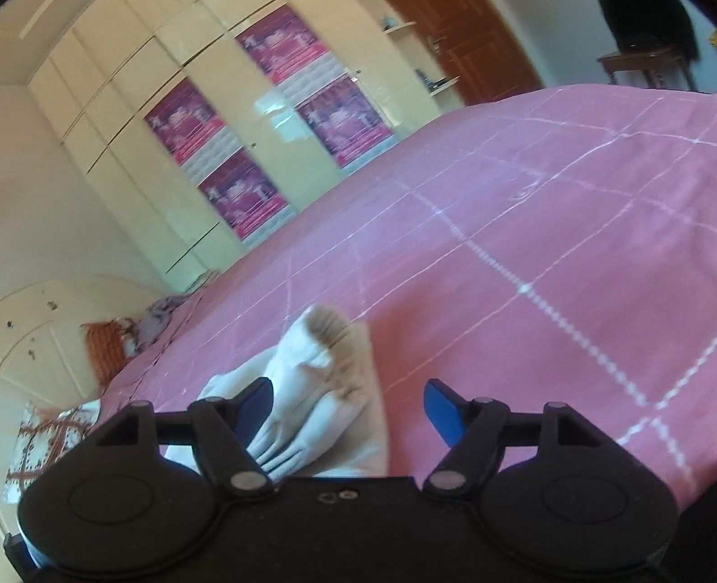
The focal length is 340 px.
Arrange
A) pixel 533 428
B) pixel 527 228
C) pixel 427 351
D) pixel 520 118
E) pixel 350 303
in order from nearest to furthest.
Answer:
pixel 533 428 < pixel 427 351 < pixel 527 228 < pixel 350 303 < pixel 520 118

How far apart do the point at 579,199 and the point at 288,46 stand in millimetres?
1944

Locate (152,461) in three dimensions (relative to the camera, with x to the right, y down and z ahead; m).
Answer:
(-0.042, 0.034, 0.053)

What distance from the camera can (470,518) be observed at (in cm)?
4.5

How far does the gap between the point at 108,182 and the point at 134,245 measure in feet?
1.565

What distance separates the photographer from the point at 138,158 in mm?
1661

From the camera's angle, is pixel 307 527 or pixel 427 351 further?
pixel 427 351

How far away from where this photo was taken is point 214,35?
1.432 metres

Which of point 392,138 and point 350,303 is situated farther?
point 392,138

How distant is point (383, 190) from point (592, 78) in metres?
2.295

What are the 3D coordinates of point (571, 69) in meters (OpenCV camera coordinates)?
(1.632, -1.723, 1.788)

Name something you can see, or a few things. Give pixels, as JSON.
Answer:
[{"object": "pants", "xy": [312, 405]}]

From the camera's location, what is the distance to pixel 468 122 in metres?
0.786

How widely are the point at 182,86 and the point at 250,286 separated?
160.2cm

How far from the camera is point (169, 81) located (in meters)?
1.504

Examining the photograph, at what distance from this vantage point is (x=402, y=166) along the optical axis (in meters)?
0.827

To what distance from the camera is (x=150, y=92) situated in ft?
4.931

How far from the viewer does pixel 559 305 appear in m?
0.192
